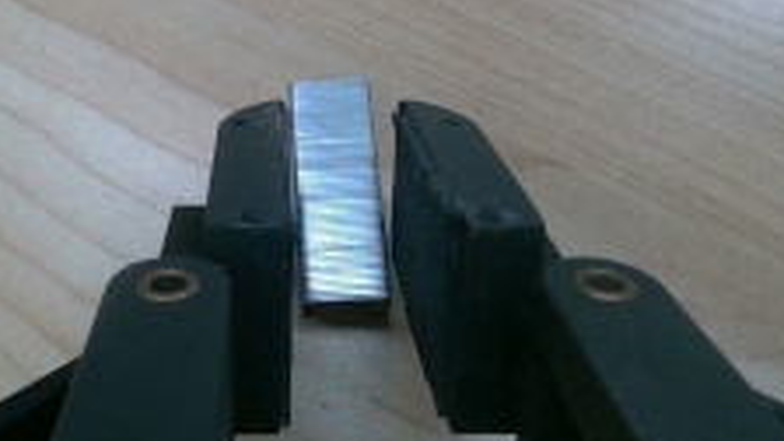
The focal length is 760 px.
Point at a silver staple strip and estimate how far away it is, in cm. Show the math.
Pixel: (337, 183)
Opposite edges: (331, 83), (347, 306)
Apparent size = √((347 - 331)² + (306 - 83)²) = 224 px
Physical size ≈ 2.9 cm
Distance from the camera = focal length × physical size / apparent size = 760 × 2.9 / 224 = 9.8 cm
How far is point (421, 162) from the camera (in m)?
0.085
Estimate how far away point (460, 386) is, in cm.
7.5
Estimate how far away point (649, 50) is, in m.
0.130
